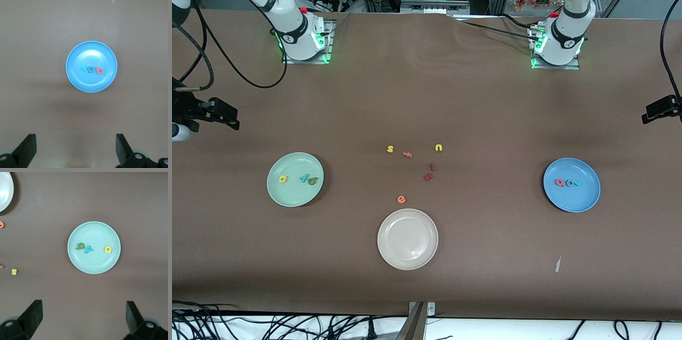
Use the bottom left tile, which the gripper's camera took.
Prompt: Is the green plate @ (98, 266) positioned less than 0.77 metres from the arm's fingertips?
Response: Yep

